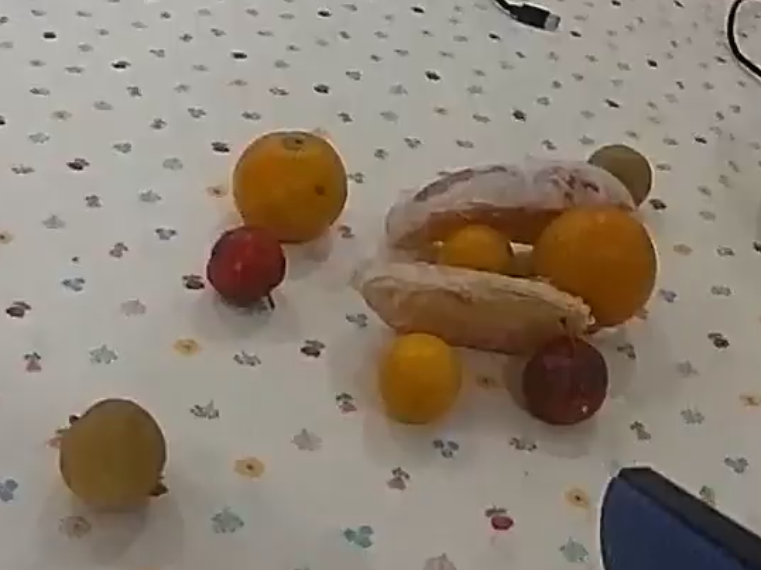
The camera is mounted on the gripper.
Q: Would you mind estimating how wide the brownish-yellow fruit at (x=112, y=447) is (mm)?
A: 26 mm or so.
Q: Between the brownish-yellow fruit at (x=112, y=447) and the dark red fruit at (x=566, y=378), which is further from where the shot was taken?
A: The more distant is the dark red fruit.
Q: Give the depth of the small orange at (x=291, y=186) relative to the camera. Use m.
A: Looks like 0.344 m.
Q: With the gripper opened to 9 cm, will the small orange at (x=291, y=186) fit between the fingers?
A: Yep
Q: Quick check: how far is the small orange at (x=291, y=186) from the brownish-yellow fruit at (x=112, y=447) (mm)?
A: Straight line: 127 mm.
